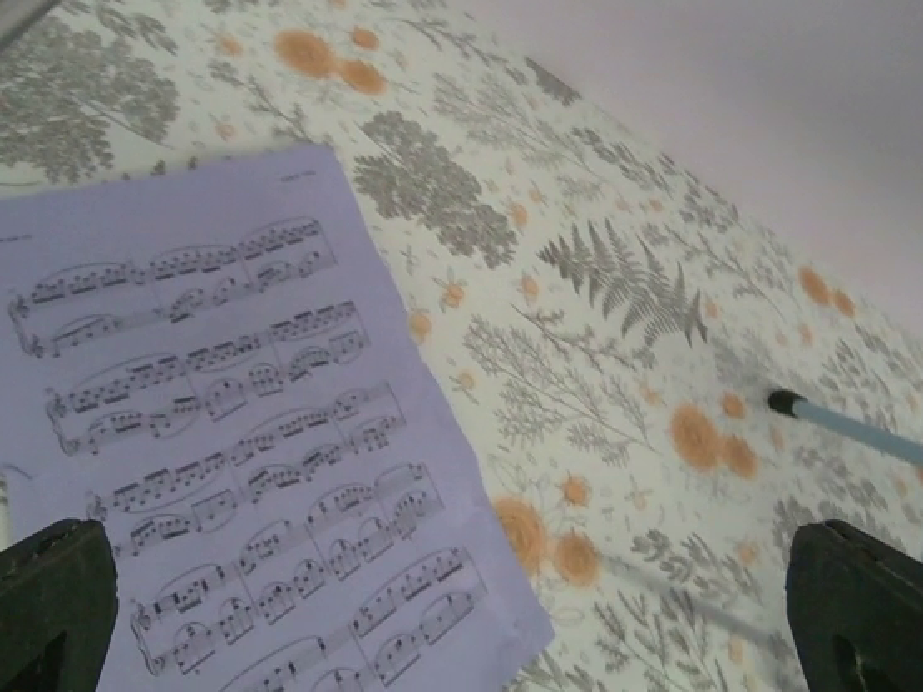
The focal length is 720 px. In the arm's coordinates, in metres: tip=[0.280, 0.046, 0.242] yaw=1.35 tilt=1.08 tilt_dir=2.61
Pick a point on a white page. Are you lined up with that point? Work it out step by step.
White page: pixel (198, 395)
Going straight down, the gripper lands at: (144, 682)
Error right in the image ≈ 0.000 m
Error up in the image ≈ 0.118 m
Image right, in the arm's axes = (cos(yaw), sin(yaw)) = (cos(1.35), sin(1.35)) = (0.219, 0.976)
Image up, in the arm's axes = (-sin(yaw), cos(yaw)) = (-0.976, 0.219)
Move = error right * image right + error up * image up = 0.000 * (0.219, 0.976) + 0.118 * (-0.976, 0.219) = (-0.115, 0.026) m
Target = tip + move = (0.280, 0.046) + (-0.115, 0.026) = (0.165, 0.072) m
Length of the move = sqrt((-0.115)^2 + 0.026^2) = 0.118 m
Lined up (within 0.02 m)? 0.118 >= 0.02, so no
